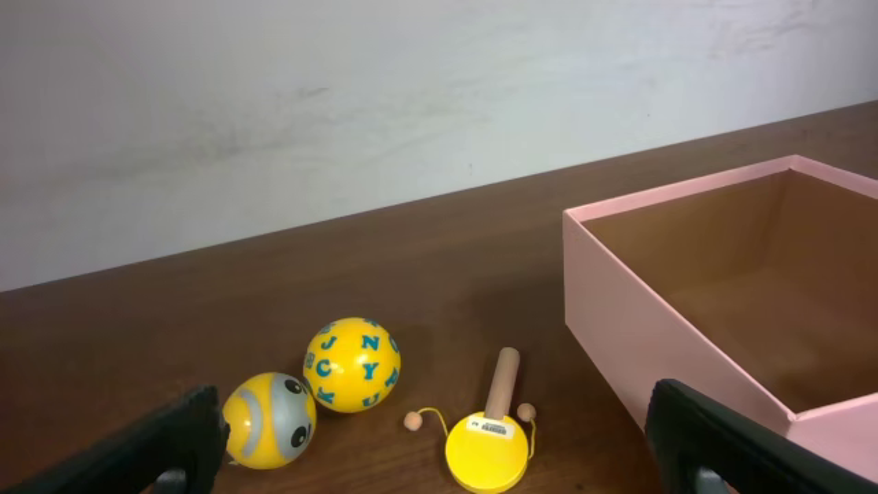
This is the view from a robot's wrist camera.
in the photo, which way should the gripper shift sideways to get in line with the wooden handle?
right
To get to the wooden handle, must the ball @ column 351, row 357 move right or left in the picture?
right
